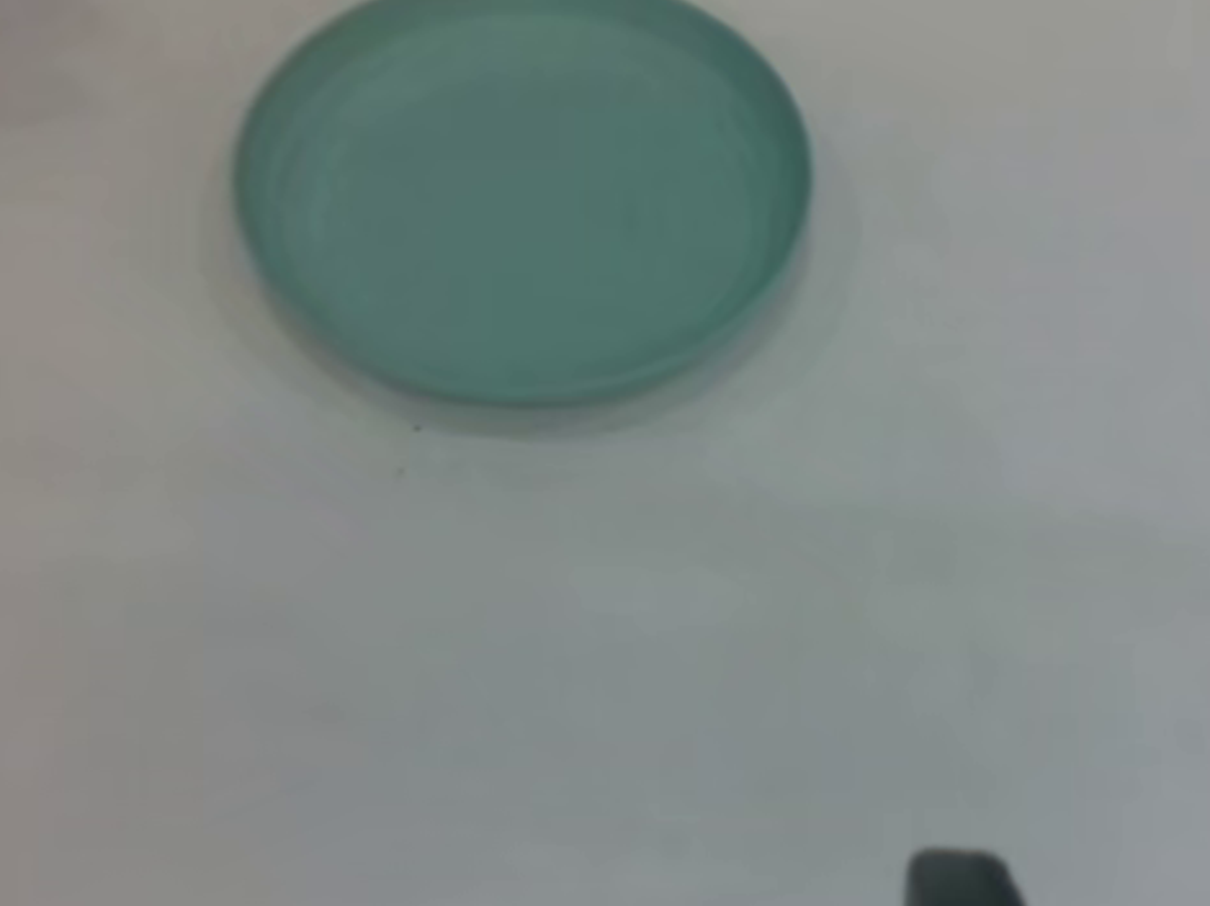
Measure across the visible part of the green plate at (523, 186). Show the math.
Real size: about 20.4 cm
Edge pixels: (235, 186), (809, 186)
Apparent size = 809 - 235 = 574 px
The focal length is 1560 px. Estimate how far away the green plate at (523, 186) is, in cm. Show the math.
Distance = focal length * real size / apparent size = 1560 * 20.4 / 574 = 55.4 cm
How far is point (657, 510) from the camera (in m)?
0.517
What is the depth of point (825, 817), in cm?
46.5
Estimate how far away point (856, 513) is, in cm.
52.1
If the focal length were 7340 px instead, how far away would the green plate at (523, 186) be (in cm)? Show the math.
Distance = focal length * real size / apparent size = 7340 * 20.4 / 574 = 260.9 cm
